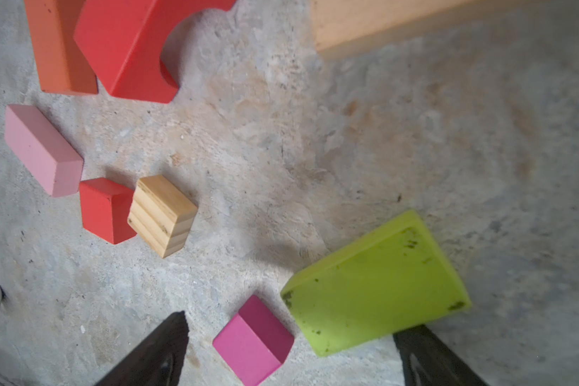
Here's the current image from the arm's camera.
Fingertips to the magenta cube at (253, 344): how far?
28 millimetres
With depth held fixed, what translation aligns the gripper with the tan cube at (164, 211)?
61 millimetres to the left / 26 millimetres up
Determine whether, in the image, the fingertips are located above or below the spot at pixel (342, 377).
above
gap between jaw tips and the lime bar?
42 millimetres
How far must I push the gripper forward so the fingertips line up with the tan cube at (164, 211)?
40 millimetres
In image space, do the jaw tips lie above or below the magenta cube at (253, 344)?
above
